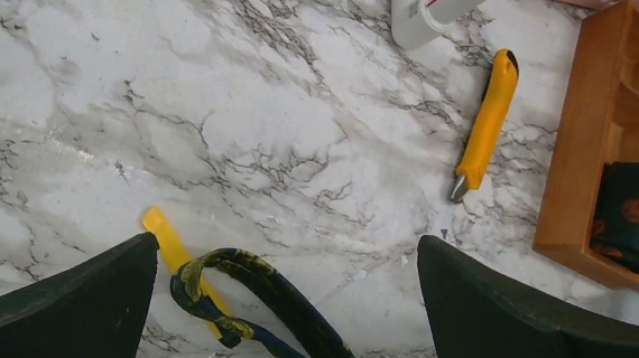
- What's the camera's distance to the yellow cutter at (174, 252)? In meters, please.
= 0.278
- Tell me the gap between the fingertips and the orange-yellow utility knife at (490, 118). In meters, please.
= 0.287
- To grab the yellow cutter at (174, 252), do I steer left or right?
= left
